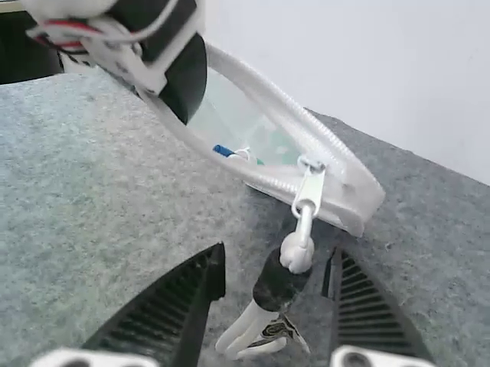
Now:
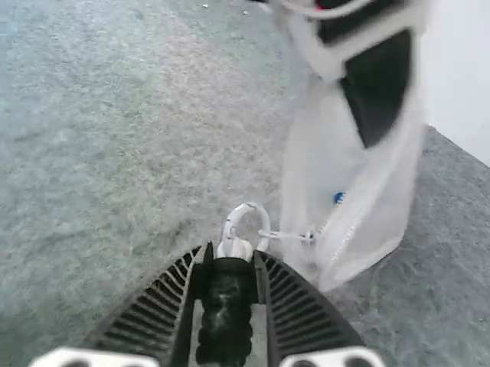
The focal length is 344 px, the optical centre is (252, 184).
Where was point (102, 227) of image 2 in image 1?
[44, 346]
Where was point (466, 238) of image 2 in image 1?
[479, 268]
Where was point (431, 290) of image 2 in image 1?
[455, 343]
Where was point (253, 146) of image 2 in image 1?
[221, 209]
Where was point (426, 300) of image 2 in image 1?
[452, 356]
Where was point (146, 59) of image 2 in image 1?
[98, 139]
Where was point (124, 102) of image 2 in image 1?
[73, 189]
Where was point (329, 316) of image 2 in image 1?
on the gripper
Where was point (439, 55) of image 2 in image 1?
[397, 79]
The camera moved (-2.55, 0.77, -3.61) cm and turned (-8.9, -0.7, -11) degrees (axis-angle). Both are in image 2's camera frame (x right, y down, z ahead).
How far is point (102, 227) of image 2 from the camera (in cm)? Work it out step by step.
Same point in image 1: (44, 346)
Lens distortion: small
With the camera's turn undone = (44, 346) rotated by (8.9, 0.7, 11) degrees = (39, 245)
Shift in x = 39 − 102 = -63 px
Pixels from centre = 39 − 252 = -213 px
Depth = (focal length × move right − pixels from centre × move ahead) ÷ shift = (344 × (-2.55) − (-213) × (-3.61)) ÷ (-63) = (-877.2 − 768.93) ÷ (-63) = -1646.13 ÷ (-63) = 26.1 cm
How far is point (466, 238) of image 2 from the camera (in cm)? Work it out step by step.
Same point in image 1: (479, 268)
Lens distortion: small
With the camera's turn undone = (479, 268) rotated by (8.9, 0.7, 11) degrees = (462, 254)
Shift in y = 254 − 238 = 16 px
Pixels from centre = 254 − 184 = 70 px
Depth = (focal length × move down − pixels from centre × move ahead) ÷ shift = (344 × 0.77 − 70 × (-3.61)) ÷ 16 = (264.88 − (-252.7)) ÷ 16 = 517.58 ÷ 16 = 32.3 cm
